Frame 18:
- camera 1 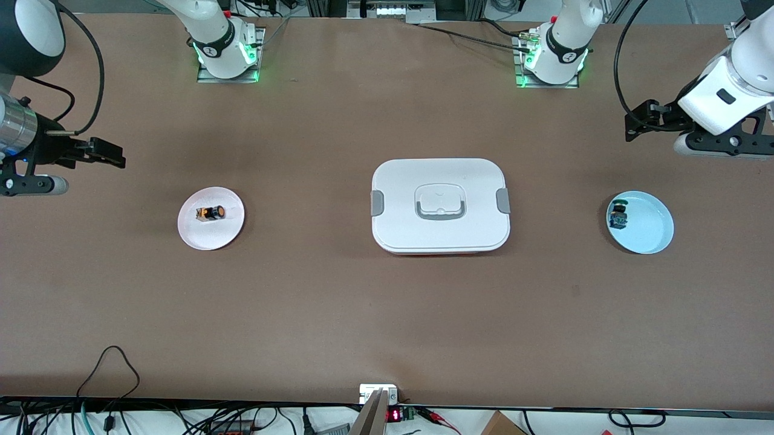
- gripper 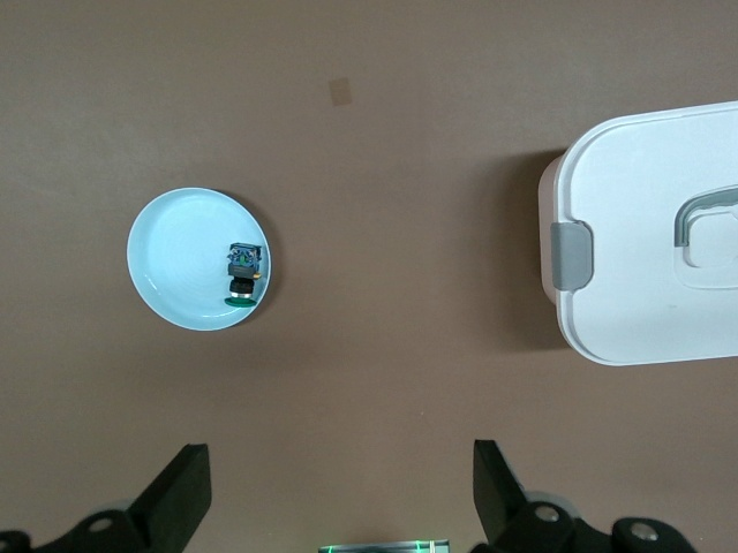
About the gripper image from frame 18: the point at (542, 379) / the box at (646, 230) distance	0.269 metres.
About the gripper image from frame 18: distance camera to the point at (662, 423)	0.613 metres.
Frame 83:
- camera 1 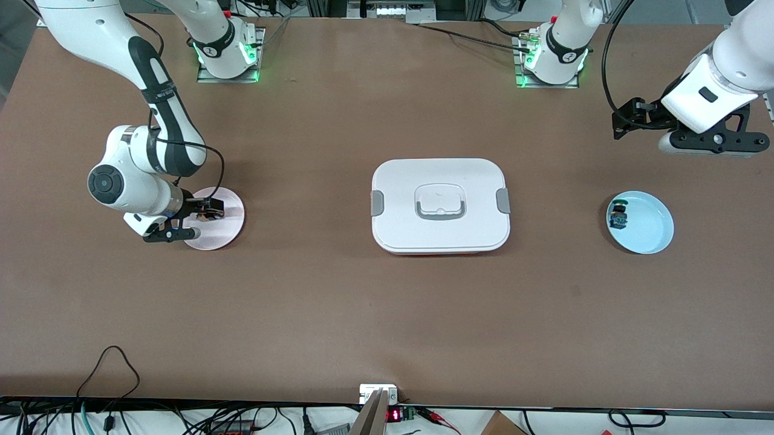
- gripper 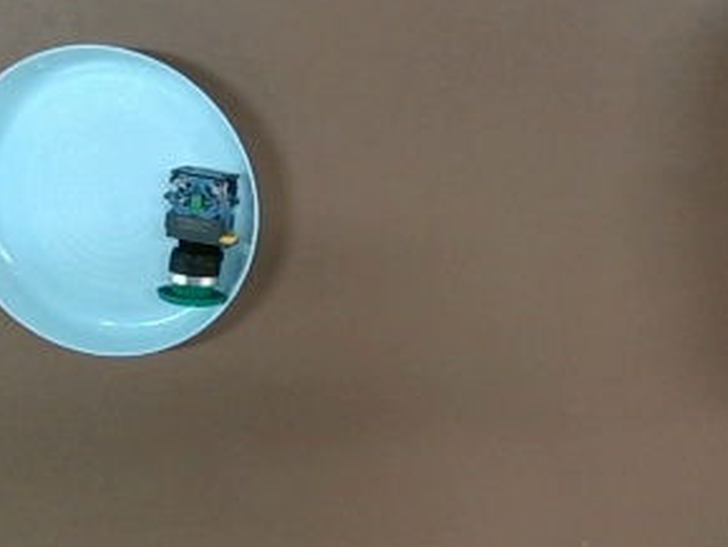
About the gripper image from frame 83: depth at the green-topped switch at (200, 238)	0.580 metres.
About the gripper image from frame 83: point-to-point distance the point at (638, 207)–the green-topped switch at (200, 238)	0.255 metres.
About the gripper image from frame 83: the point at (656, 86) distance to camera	0.540 metres.
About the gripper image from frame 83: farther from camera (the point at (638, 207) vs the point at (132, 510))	The point at (132, 510).
